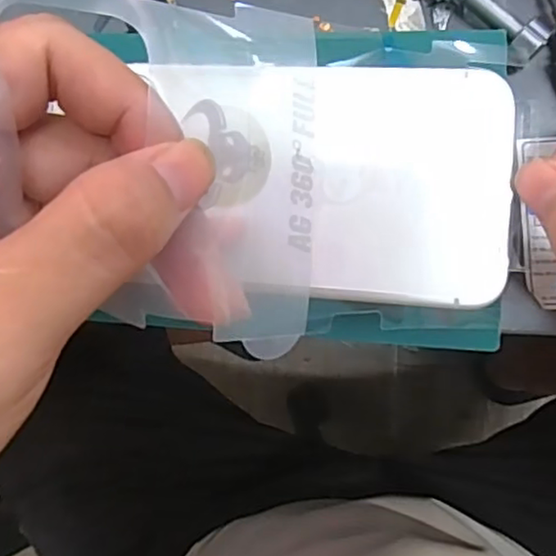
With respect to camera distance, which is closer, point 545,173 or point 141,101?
point 141,101

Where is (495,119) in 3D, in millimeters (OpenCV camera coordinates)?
(70, -51, 199)

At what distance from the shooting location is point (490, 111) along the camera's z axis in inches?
7.81

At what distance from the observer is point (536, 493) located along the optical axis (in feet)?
1.57

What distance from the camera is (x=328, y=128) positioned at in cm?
18.0

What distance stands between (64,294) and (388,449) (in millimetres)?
890

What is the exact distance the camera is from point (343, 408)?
3.159 feet

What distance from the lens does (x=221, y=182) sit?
165mm

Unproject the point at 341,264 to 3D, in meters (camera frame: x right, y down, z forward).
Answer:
(0.018, -0.004, 0.187)

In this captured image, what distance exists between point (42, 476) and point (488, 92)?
0.44 meters

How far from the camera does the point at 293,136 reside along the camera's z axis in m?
0.17

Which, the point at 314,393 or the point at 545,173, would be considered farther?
the point at 314,393

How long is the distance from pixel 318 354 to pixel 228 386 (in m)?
0.14

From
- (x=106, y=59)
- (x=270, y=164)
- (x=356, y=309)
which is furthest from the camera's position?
(x=356, y=309)

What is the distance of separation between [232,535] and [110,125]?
33.9 cm

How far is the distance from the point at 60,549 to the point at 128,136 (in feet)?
1.42

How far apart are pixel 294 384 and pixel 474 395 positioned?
25.7 cm

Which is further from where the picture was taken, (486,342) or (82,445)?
(82,445)

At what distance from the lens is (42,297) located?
125 mm

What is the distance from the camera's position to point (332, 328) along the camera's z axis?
190mm

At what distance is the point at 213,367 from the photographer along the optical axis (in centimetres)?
102.0

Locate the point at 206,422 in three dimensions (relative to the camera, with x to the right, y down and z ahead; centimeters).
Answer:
(-5.7, 11.2, 52.9)

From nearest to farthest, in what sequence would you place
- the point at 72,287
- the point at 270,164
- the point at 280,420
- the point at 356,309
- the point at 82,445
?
the point at 72,287, the point at 270,164, the point at 356,309, the point at 82,445, the point at 280,420
